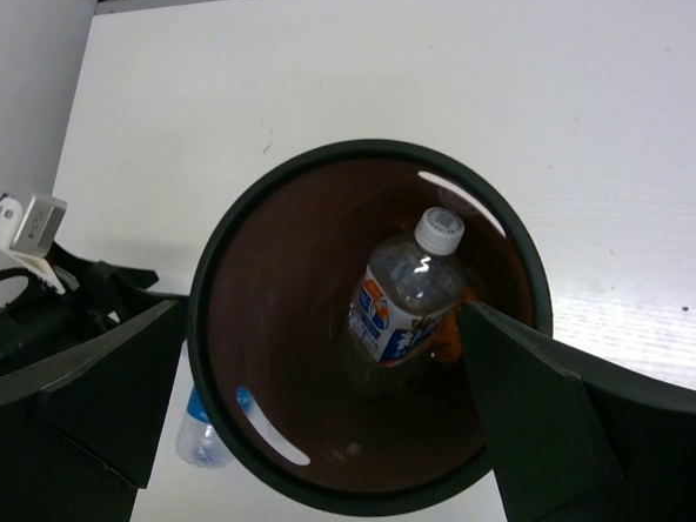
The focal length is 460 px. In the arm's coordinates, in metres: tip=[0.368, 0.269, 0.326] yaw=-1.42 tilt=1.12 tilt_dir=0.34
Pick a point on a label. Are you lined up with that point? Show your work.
Label: pixel (392, 333)
Going straight down, the gripper lands at: (425, 334)
Offset right in the picture ≈ -0.023 m
Offset up in the picture ≈ 0.001 m
Picture right, in the arm's axes = (cos(yaw), sin(yaw)) = (cos(-1.42), sin(-1.42)) = (0.150, -0.989)
Picture up, in the arm's axes = (-sin(yaw), cos(yaw)) = (0.989, 0.150)
Move = offset right · picture right + offset up · picture up = -0.023 · (0.150, -0.989) + 0.001 · (0.989, 0.150) = (-0.002, 0.023) m
Goal = tip + move = (0.368, 0.269) + (-0.002, 0.023) = (0.366, 0.292) m
Length of the move = √((-0.002)² + 0.023²) = 0.023 m
Lined up (within 0.02 m)? 0.023 ≥ 0.02, so no
